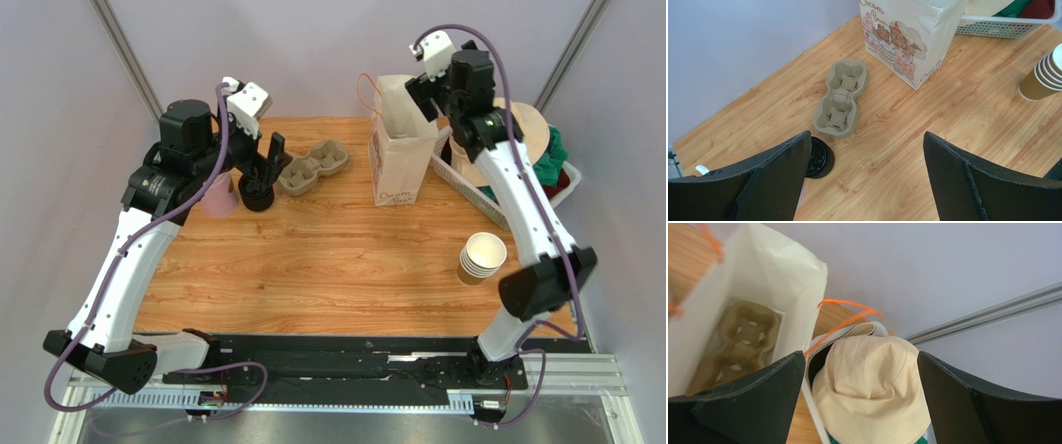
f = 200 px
Looking down the gripper's axis, the fingertips are behind the white paper bag at pixel [908, 36] by 31.8 centimeters.
Laterally, the white paper bag at pixel [908, 36] lies away from the gripper tips by 8.5 centimeters right.
